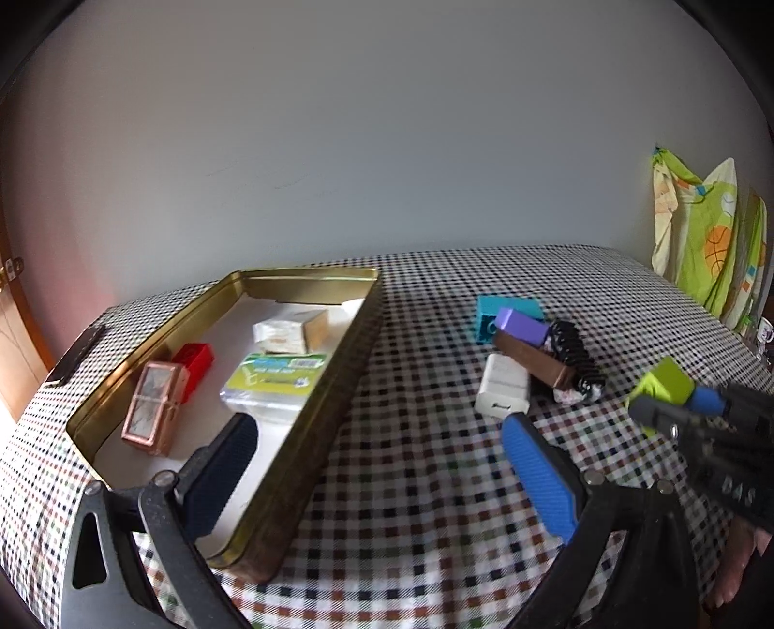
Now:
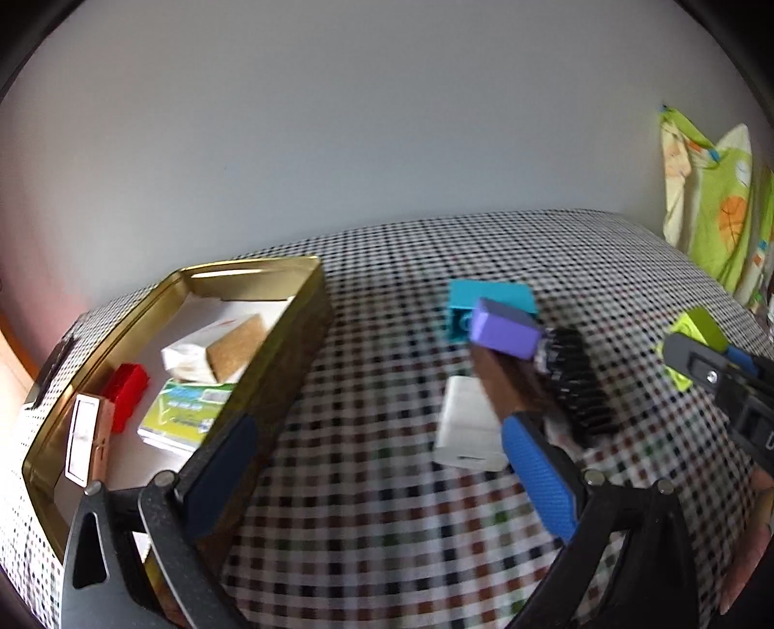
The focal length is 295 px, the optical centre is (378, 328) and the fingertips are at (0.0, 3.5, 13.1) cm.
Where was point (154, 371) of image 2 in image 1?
[219, 352]
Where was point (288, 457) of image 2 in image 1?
[362, 414]
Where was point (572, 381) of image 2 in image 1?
[571, 354]
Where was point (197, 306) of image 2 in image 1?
[252, 304]
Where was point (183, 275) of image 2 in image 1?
[242, 275]
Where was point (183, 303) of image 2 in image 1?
[237, 301]
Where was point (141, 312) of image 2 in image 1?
[200, 304]
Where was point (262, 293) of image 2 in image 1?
[319, 298]
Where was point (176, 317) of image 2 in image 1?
[232, 311]
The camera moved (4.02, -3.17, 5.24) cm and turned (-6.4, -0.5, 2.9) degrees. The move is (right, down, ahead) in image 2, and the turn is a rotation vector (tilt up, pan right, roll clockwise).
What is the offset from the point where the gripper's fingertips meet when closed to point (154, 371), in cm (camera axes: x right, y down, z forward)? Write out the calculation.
Match in image 1: (219, 352)
Lens distortion: too large to triangulate
Estimated depth ~ 18.5 cm
Right of the camera ~ -18.1 cm
Down from the camera ~ 3.4 cm
Offset = (right, down, depth) - fingertips = (-18.1, 3.4, 18.5) - (0.0, 3.5, 13.1) = (-18.1, -0.1, 5.4) cm
Between the fingers? no
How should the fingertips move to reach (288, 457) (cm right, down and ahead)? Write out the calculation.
Match in image 1: (362, 414)
Lens distortion: too large to triangulate
Estimated depth ~ 13.7 cm
Right of the camera ~ -4.7 cm
Down from the camera ~ 6.6 cm
Offset = (right, down, depth) - fingertips = (-4.7, 6.6, 13.7) - (0.0, 3.5, 13.1) = (-4.7, 3.1, 0.6) cm
Between the fingers? no
